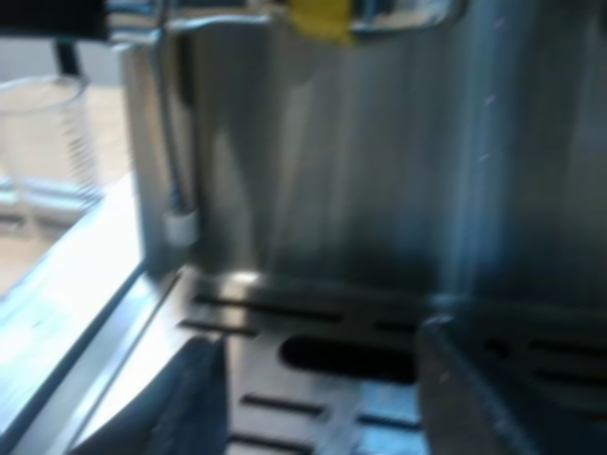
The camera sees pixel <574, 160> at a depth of 8.3in.
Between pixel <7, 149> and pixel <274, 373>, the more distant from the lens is pixel <7, 149>.
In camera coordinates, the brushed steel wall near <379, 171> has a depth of 8.9in.
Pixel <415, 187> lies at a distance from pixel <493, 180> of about 1.1in.
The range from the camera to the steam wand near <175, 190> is 9.5in.
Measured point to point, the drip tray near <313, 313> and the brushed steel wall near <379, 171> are 2.6in apart.
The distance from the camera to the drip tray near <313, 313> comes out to 9.6in.
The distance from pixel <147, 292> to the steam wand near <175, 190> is 2.1in.
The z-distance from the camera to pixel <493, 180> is 8.7in.
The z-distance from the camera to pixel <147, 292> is 10.3in.
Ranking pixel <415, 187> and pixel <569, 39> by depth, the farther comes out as pixel <415, 187>.
